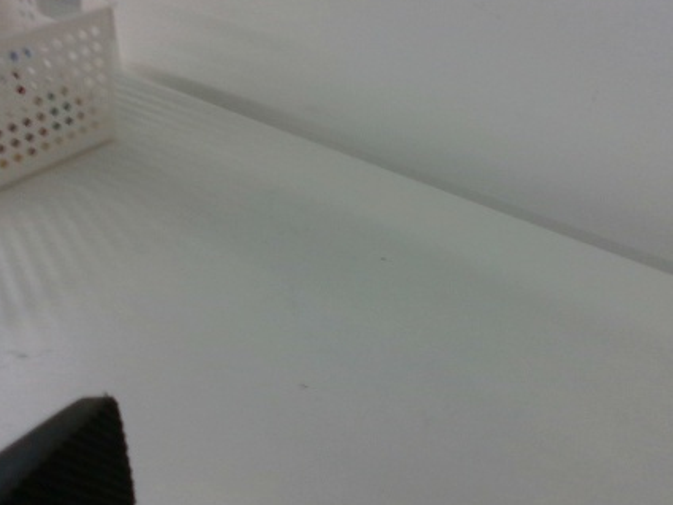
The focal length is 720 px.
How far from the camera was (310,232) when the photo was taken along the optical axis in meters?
0.664

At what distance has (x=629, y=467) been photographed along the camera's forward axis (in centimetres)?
45.2

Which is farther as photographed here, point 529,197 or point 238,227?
point 529,197

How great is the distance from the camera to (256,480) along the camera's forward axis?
1.418 ft

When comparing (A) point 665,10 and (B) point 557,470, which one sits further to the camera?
(A) point 665,10

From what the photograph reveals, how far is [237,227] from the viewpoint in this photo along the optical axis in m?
0.663

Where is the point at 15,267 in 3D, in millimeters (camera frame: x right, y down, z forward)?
(-261, 12, 599)

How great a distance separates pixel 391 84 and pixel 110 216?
1.044 ft

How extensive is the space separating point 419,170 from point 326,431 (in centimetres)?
40.0

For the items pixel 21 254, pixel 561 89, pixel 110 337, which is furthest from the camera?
pixel 561 89

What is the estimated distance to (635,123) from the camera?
624mm

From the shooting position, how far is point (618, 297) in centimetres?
60.2

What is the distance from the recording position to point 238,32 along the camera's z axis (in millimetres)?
869

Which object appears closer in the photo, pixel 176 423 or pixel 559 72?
pixel 176 423

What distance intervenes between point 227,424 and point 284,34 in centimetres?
50.7

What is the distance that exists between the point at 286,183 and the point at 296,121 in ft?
0.546

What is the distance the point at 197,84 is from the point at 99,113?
20.7 cm

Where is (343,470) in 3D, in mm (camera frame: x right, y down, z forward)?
(4, 135, 441)

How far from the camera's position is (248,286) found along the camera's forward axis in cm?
59.0

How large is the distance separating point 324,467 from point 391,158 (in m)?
0.445

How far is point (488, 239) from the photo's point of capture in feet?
2.196

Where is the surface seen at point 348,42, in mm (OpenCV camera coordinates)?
(13, -226, 777)

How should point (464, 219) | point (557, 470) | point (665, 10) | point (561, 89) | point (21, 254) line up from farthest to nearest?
point (464, 219), point (561, 89), point (21, 254), point (665, 10), point (557, 470)
